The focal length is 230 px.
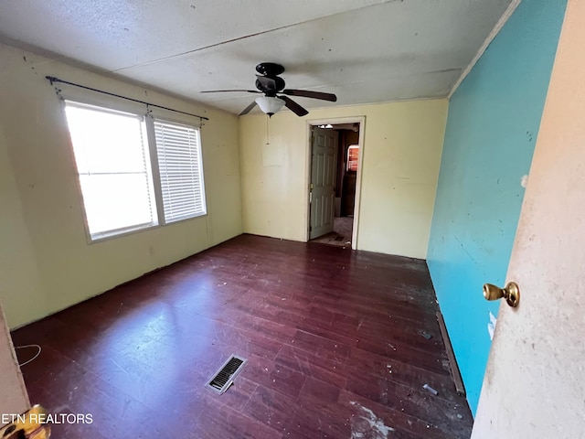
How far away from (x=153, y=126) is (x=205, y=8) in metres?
1.93

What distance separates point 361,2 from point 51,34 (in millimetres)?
2136

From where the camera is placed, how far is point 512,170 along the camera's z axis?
43.8 inches

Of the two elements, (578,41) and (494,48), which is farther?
(494,48)

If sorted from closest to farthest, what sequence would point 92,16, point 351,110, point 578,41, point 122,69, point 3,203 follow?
point 578,41 < point 92,16 < point 3,203 < point 122,69 < point 351,110

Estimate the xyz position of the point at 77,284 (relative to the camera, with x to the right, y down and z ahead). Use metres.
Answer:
(-2.15, 0.65, 2.32)

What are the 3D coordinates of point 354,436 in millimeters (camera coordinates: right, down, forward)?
(317, 1116, 1193)

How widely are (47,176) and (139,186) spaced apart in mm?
850

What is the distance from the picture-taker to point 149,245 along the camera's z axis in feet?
9.78

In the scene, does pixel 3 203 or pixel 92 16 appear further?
pixel 3 203

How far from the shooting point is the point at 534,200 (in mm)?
626

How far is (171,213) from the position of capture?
3.29 m

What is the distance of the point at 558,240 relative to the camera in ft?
1.69

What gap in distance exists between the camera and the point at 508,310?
0.69 meters

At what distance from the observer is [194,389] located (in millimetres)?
1446

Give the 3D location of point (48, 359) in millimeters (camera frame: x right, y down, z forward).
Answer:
(-1724, 993, 1644)

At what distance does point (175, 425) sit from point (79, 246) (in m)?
2.01

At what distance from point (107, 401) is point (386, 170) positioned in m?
3.77

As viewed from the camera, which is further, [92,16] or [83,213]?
[83,213]

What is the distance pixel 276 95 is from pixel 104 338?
256cm

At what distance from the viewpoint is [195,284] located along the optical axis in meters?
2.72

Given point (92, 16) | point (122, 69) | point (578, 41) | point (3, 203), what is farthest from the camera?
point (122, 69)

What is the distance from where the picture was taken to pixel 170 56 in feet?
6.56
